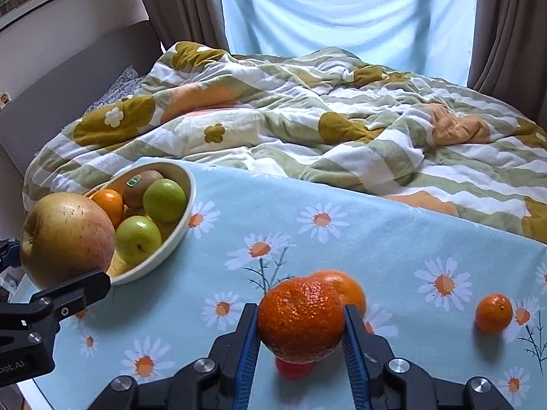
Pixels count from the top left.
At what distance from the camera does the mandarin at (301, 312) appear (millimetres)? Answer in JSON. Answer: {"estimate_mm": 106}
Let's figure out how wide the mandarin at (301, 312) is. Use millimetres. Answer in JSON. Answer: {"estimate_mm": 34}
